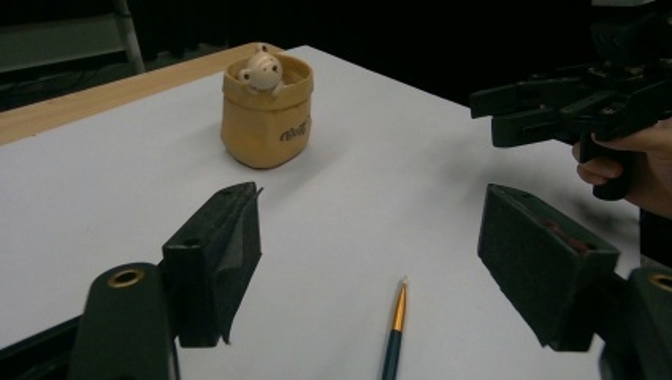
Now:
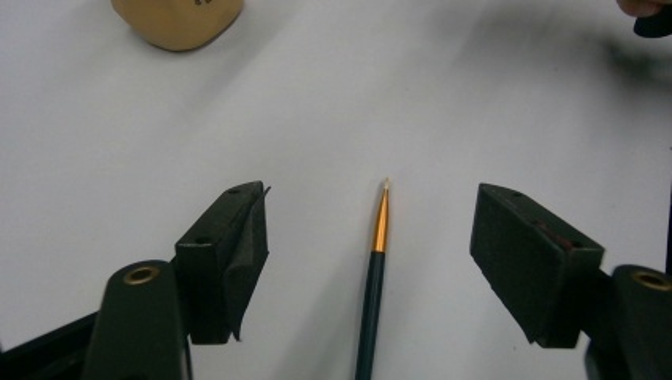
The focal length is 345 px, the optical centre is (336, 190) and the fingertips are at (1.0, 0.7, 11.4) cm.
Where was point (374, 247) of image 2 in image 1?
[393, 327]
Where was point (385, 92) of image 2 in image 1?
[407, 215]
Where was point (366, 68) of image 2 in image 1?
[393, 197]
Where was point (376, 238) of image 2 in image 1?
[395, 320]
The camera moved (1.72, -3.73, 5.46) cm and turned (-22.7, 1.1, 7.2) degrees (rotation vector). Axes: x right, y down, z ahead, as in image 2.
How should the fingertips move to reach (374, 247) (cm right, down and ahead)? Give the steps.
In image 1: (393, 327)
Lens distortion: small
Corrected for the turn = (393, 327) rotated by (22.7, -1.1, -7.2) degrees = (390, 177)
Parallax in y = 177 - 247 = -70 px
Pixels from centre = 177 - 190 = -13 px
Depth = (focal length * move down - pixels from centre * move ahead) / parallax = (345 * (-3.73) - (-13) * 5.46) / (-70) = (-1286.85 - (-70.98)) / (-70) = -1215.87 / (-70) = 17.4 cm
Right of the camera = (x - centre x) * depth / focal length = (374 - 336) * 17.4 / 345 = 1.9 cm
Down from the camera = (y - centre y) * depth / focal length = (247 - 190) * 17.4 / 345 = 2.9 cm
From the fingertips = (right, down, depth) - fingertips = (1.9, 2.9, 17.4) - (1.0, 0.7, 11.4) = (0.9, 2.2, 6.0) cm
Between the fingers? no
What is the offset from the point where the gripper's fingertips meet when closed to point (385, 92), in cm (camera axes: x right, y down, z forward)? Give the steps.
In image 1: (407, 215)
Lens distortion: small
Corrected for the turn = (407, 215) rotated by (22.7, -1.1, -7.2) degrees = (398, 65)
Parallax in y = 65 - 92 = -27 px
Pixels from centre = 65 - 190 = -125 px
Depth = (focal length * move down - pixels from centre * move ahead) / parallax = (345 * (-3.73) - (-125) * 5.46) / (-27) = (-1286.85 - (-682.5)) / (-27) = -604.35 / (-27) = 22.4 cm
Right of the camera = (x - centre x) * depth / focal length = (385 - 336) * 22.4 / 345 = 3.2 cm
Down from the camera = (y - centre y) * depth / focal length = (92 - 190) * 22.4 / 345 = -6.4 cm
From the fingertips = (right, down, depth) - fingertips = (3.2, -6.4, 22.4) - (1.0, 0.7, 11.4) = (2.2, -7.1, 11.0) cm
Between the fingers? no
